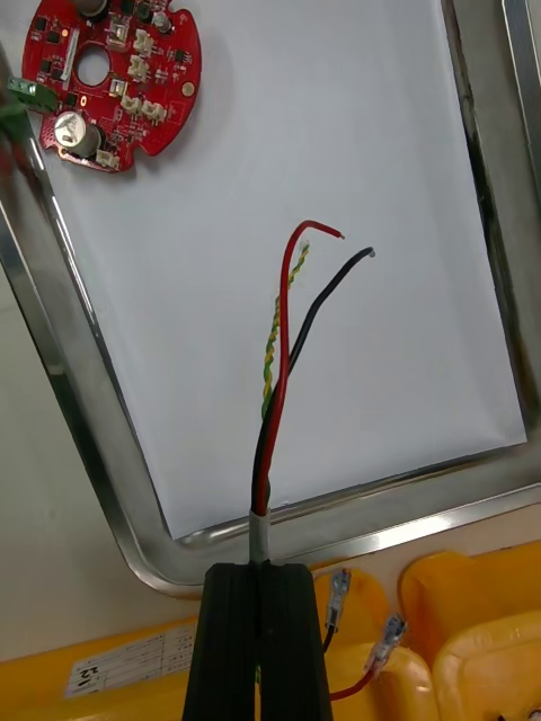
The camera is 24.3cm above the work surface.
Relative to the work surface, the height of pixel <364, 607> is 3.0cm.
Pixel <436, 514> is 3.2cm above the work surface.
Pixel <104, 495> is 3.3cm above the work surface.
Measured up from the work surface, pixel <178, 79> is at 1.6cm.
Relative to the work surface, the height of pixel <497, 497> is 3.2cm.
